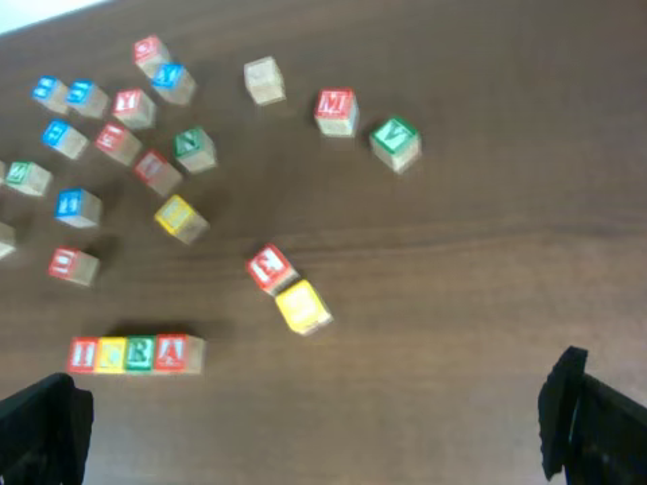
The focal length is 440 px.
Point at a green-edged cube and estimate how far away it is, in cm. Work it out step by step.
Pixel: (396, 143)
Opposite edges: (381, 127), (413, 159)
Apparent size = √((413 − 381)² + (159 − 127)²) = 45 px
Physical size ≈ 4.1 cm
Distance = focal length × physical size ÷ apparent size = 440 × 4.1 ÷ 45 = 40.1 cm
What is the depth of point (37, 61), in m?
0.617
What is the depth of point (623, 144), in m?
0.351
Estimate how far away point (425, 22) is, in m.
0.446
